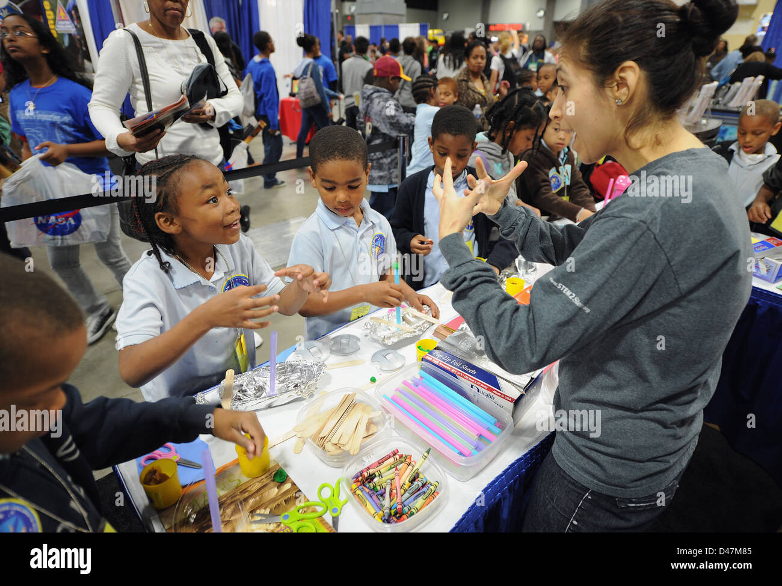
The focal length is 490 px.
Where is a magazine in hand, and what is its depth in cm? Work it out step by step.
Position in the image: (162, 116)
Edge pixels: (127, 129), (206, 99)
Size in the image = sqrt((206 - 127)^2 + (129 - 99)^2) = 85 px
True size: about 21.2 cm
Distance = focal length * true size / size in the image = 490 * 21.2 / 85 = 122.2 cm
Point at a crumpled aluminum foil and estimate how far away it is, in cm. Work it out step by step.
Position in the image: (284, 386)
Edge pixels: (195, 401), (325, 369)
Size in the image = sqrt((325 - 195)^2 + (401 - 369)^2) = 134 px
True size: about 26.2 cm
Distance = focal length * true size / size in the image = 490 * 26.2 / 134 = 95.8 cm
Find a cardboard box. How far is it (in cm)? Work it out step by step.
Position in the image: (484, 381)
Edge pixels: (423, 359), (532, 398)
Size in the image = sqrt((532 - 423)^2 + (398 - 359)^2) = 116 px
True size: about 22.1 cm
Distance = focal length * true size / size in the image = 490 * 22.1 / 116 = 93.4 cm
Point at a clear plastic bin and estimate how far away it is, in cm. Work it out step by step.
Position in the image: (440, 448)
Edge pixels: (376, 387), (495, 455)
Size in the image = sqrt((495 - 376)^2 + (455 - 387)^2) = 137 px
True size: about 23.5 cm
Distance = focal length * true size / size in the image = 490 * 23.5 / 137 = 84.1 cm
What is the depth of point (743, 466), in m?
1.515
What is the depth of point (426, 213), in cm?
155.3
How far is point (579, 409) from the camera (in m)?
0.726
